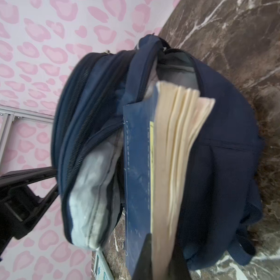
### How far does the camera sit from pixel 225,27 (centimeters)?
24.7 cm

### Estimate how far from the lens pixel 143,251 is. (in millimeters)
75 mm

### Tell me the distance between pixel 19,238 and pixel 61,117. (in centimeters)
14.5 cm

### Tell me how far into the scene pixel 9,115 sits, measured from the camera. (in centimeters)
80.9 cm

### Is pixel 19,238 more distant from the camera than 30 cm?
nope

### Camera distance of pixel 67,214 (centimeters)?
15.6 cm

